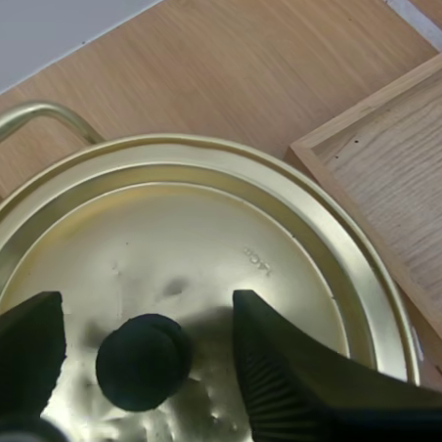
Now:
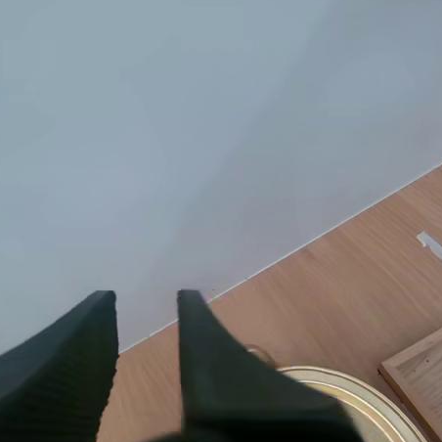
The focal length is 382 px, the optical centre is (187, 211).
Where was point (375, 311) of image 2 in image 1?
[283, 80]
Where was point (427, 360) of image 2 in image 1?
[356, 140]
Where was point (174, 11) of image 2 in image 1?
out of view
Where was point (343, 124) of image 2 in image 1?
out of view
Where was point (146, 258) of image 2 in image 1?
out of view
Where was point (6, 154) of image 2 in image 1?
out of view
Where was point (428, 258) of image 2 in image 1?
[367, 0]
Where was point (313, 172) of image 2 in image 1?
out of view
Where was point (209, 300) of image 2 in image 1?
[21, 81]
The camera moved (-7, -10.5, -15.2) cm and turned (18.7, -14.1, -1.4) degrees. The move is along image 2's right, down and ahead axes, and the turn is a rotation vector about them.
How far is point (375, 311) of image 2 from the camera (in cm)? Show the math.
Match in image 1: (283, 80)
Lens distortion: small
Corrected for the turn = (283, 80) rotated by (-18.7, 14.1, 1.4) degrees = (385, 208)
Parallax in y = 208 - 311 = -103 px
Pixels from centre = 208 - 211 = -3 px
Depth = (focal length * move down - pixels from centre * move ahead) / parallax = (382 * (-10.5) - (-3) * (-15.2)) / (-103) = (-4011 - 45.6) / (-103) = -4056.6 / (-103) = 39.4 cm
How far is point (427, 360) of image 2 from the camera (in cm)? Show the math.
Match in image 1: (356, 140)
Lens distortion: small
Corrected for the turn = (356, 140) rotated by (-18.7, 14.1, 1.4) degrees = (484, 271)
Parallax in y = 271 - 360 = -89 px
Pixels from centre = 271 - 211 = 60 px
Depth = (focal length * move down - pixels from centre * move ahead) / parallax = (382 * (-10.5) - 60 * (-15.2)) / (-89) = (-4011 - (-912)) / (-89) = -3099 / (-89) = 34.8 cm
